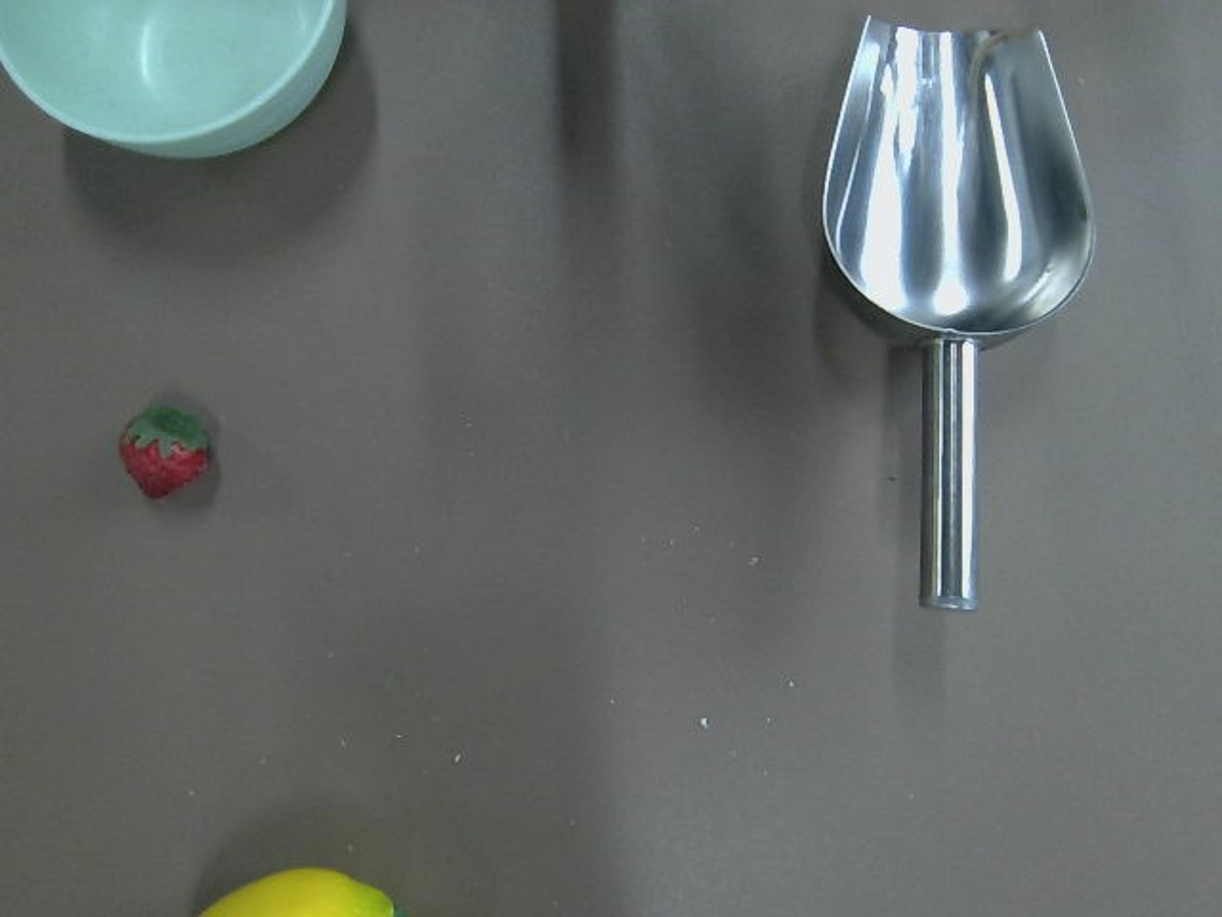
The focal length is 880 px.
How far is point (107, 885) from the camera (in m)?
0.346
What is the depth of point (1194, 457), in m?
0.345
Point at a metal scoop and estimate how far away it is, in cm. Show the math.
Pixel: (957, 201)
Endpoints: (881, 324), (1086, 271)
Span in the image = √((1086 - 881)² + (324 - 271)²) = 212 px
Real span ≈ 7.4 cm
Distance from the camera = focal length × real span / span in the image = 880 × 7.4 / 212 = 30.7 cm
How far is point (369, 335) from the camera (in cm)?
36.3
